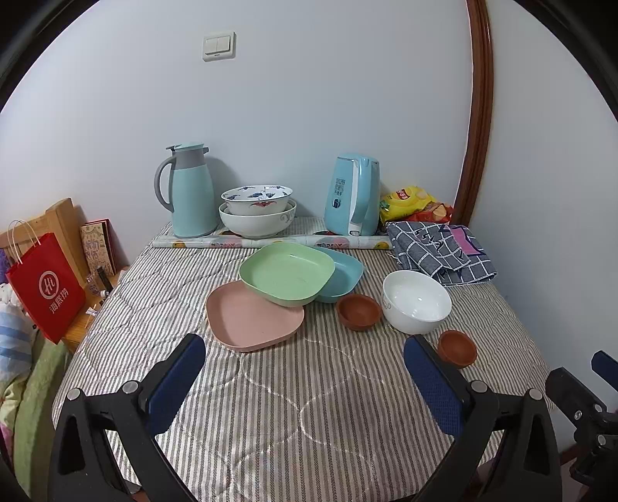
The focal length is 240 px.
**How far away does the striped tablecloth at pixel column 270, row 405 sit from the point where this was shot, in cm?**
It's roughly 25.3 centimeters from the lens.

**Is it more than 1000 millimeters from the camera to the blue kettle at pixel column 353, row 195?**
No.

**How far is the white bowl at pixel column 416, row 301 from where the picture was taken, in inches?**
Roughly 15.1 inches.

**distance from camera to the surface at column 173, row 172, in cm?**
48.3 centimeters.

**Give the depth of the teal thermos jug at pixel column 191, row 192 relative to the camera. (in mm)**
513 millimeters from the camera.

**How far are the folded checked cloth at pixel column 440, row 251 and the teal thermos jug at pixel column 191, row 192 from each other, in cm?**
Best guess: 61.8 centimeters.

